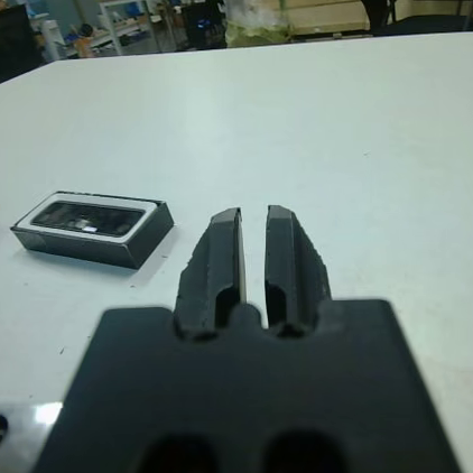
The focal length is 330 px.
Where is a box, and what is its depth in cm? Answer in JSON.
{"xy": [114, 230], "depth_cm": 22.0}
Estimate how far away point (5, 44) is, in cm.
153.8
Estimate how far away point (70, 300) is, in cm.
20.5
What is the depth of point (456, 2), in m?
2.031
